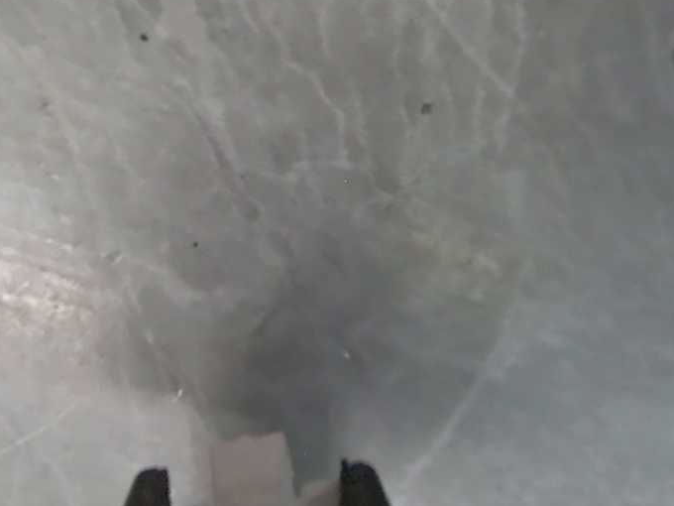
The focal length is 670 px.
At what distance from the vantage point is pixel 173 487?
0.411 feet

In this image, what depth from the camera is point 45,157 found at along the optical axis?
99mm

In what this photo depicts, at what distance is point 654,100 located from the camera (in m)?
0.109

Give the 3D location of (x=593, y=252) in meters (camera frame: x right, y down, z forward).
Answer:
(0.042, -0.001, 0.118)

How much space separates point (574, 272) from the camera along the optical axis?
11.9cm

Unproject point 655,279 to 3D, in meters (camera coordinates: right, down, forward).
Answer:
(0.053, 0.003, 0.121)

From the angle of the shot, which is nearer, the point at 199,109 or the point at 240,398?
the point at 199,109

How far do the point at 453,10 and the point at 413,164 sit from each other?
2.3 cm

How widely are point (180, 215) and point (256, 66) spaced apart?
0.026 m

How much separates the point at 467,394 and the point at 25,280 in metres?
0.077

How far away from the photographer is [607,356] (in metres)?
0.126

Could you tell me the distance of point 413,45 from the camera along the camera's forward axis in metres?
0.100

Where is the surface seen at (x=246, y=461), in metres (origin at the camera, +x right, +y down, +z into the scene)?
(-0.014, 0.027, 0.101)

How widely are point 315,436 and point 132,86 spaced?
6.5 cm

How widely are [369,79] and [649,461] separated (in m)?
0.085

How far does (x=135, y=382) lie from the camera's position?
116 millimetres

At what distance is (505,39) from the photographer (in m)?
0.102

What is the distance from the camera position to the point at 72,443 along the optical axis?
120 millimetres

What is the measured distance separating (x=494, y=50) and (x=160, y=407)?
0.257 ft
